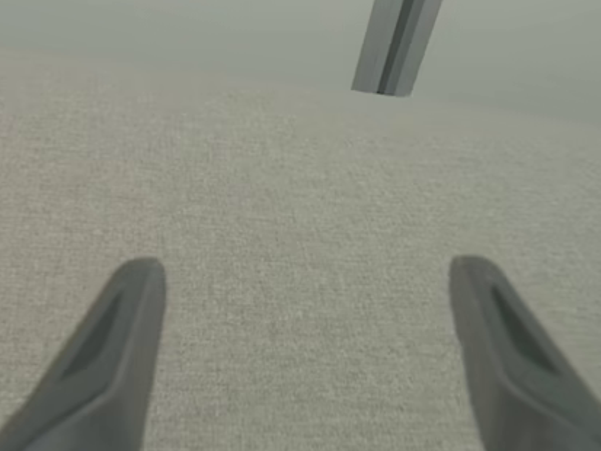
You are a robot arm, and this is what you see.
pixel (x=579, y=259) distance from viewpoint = 31 cm
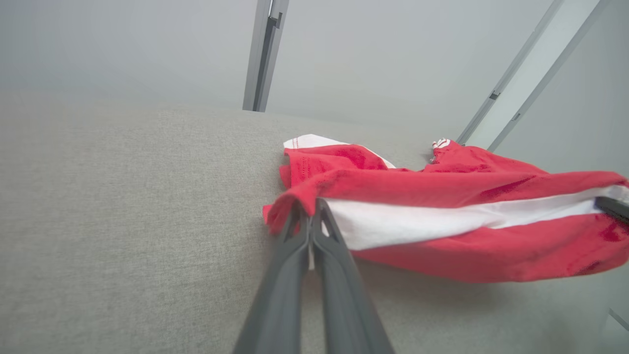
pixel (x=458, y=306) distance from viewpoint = 21 cm
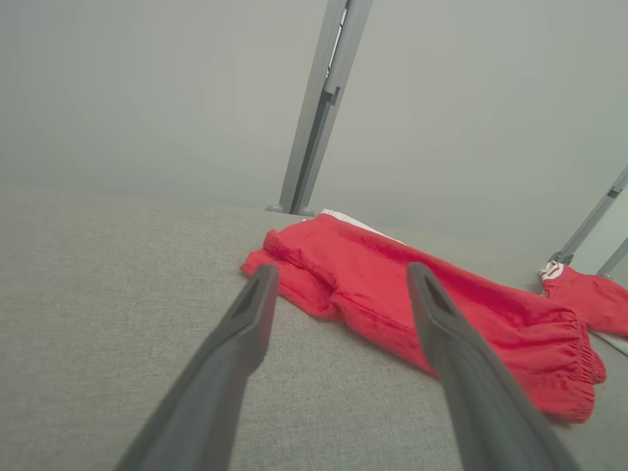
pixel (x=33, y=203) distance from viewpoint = 30 cm
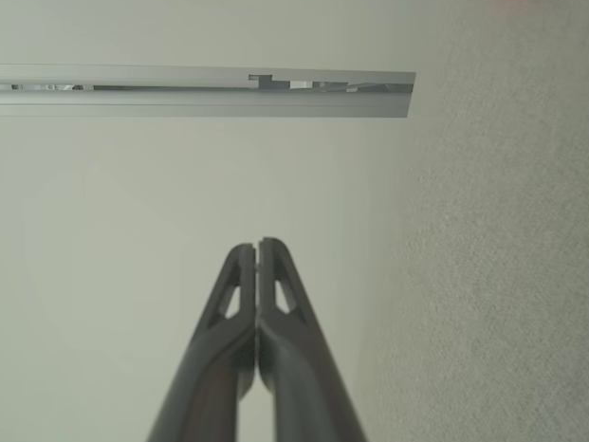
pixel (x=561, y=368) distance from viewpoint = 20 cm
